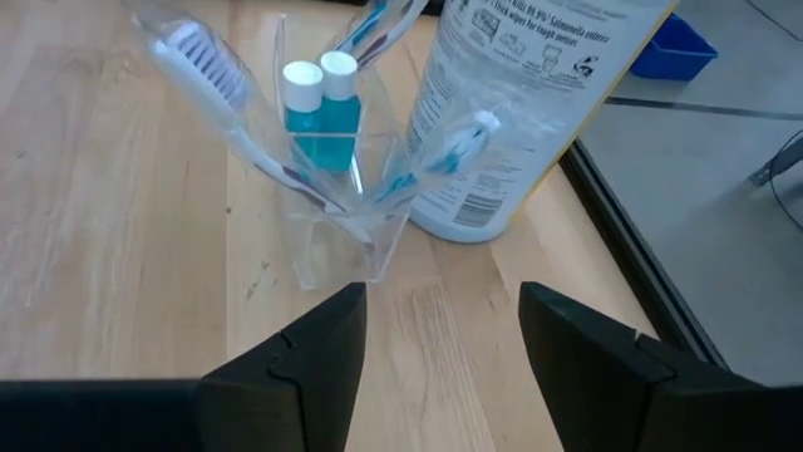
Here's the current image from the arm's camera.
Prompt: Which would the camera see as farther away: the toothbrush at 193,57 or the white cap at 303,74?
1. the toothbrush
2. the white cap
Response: 2.

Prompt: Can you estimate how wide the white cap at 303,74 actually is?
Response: 22 millimeters

